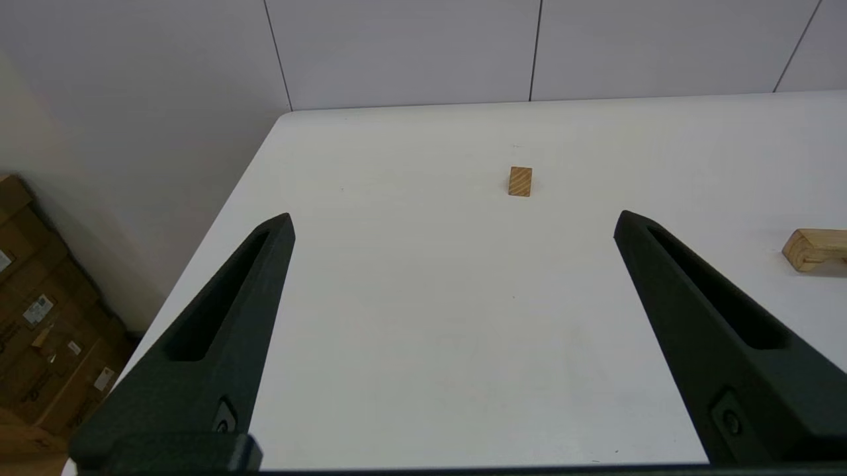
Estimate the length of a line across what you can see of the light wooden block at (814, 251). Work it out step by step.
Real size ≈ 3.5 cm
Edge pixels: (814, 229), (814, 267)
Size in the image = 267 - 229 = 38 px
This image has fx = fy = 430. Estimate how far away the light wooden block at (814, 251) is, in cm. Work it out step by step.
Distance = focal length × real size / size in the image = 430 × 3.5 / 38 = 39.6 cm
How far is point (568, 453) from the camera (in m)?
0.28
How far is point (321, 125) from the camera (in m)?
0.67
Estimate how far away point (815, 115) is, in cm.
63.7
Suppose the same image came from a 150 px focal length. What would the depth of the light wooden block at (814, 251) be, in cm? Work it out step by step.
Distance = focal length × real size / size in the image = 150 × 3.5 / 38 = 13.8 cm
